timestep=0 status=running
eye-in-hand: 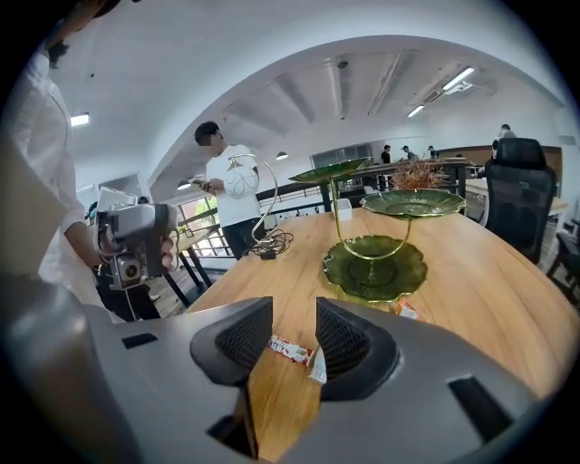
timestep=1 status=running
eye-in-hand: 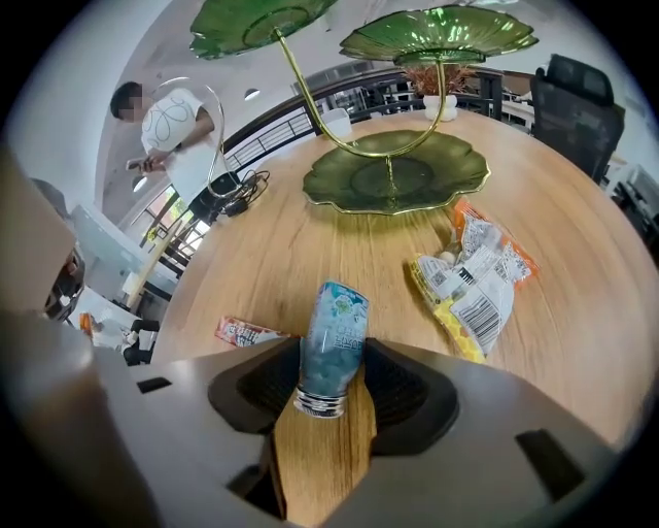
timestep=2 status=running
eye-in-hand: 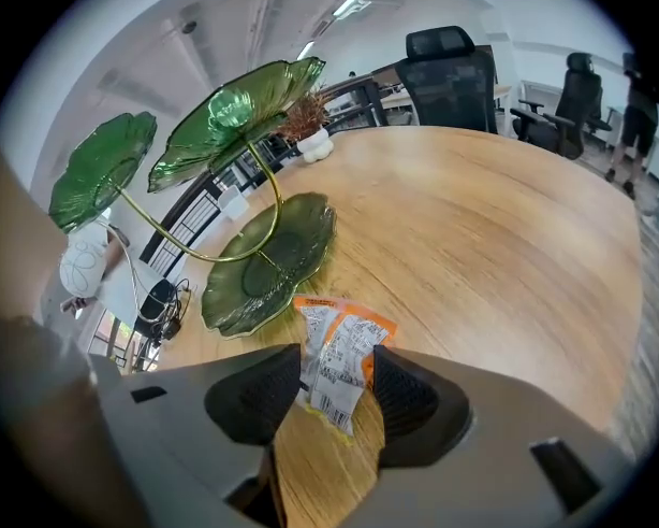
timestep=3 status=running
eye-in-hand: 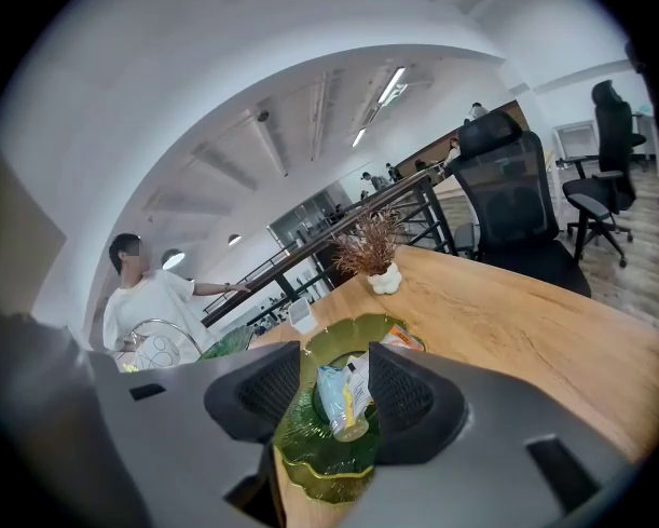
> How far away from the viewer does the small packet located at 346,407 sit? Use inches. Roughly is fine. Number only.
4
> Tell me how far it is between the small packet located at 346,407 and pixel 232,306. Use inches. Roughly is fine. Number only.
47
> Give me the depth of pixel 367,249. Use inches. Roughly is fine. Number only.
18
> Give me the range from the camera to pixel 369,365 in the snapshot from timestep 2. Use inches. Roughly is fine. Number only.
4
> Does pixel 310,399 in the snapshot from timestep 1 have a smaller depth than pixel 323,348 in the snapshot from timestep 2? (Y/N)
Y
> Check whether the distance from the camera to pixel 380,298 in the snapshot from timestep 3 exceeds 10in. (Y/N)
Y
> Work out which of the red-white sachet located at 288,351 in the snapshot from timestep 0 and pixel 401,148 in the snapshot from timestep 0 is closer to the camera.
red-white sachet located at 288,351 in the snapshot from timestep 0
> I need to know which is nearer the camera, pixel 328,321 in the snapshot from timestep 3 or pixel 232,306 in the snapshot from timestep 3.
pixel 328,321 in the snapshot from timestep 3
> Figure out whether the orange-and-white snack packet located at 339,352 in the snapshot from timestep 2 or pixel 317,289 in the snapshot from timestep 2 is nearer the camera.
orange-and-white snack packet located at 339,352 in the snapshot from timestep 2
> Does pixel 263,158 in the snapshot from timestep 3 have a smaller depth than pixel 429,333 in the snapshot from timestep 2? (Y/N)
N
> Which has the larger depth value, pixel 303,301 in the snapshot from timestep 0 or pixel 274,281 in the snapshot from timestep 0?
pixel 274,281 in the snapshot from timestep 0
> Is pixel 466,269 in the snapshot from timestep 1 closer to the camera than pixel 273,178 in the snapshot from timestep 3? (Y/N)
Y
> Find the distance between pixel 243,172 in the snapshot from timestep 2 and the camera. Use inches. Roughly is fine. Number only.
180
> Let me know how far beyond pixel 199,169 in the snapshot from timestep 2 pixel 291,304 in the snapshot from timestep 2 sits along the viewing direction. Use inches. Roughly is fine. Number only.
3
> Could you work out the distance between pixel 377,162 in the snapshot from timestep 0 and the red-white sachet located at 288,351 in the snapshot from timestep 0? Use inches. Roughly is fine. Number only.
246
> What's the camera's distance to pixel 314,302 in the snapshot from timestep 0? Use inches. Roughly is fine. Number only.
11
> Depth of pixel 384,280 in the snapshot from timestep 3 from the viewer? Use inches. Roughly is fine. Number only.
20
